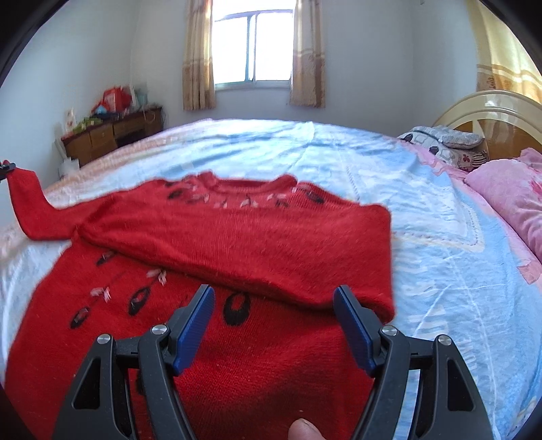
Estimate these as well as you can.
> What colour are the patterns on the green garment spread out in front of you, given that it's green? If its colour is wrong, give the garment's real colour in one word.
Red
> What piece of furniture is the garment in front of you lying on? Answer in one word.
Bed
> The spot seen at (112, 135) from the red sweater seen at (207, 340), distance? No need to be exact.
approx. 215 centimeters
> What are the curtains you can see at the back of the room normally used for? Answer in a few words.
Covering the window
